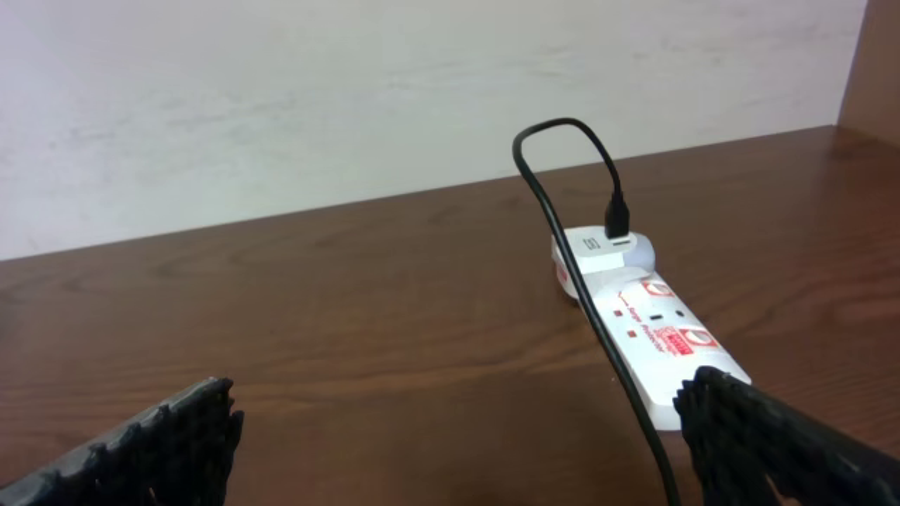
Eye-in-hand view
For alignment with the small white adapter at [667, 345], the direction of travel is right.
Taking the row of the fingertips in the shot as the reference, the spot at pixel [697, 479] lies below it.
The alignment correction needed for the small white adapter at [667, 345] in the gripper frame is 140 mm to the right and 104 mm down.
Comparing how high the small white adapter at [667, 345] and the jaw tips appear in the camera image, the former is higher.
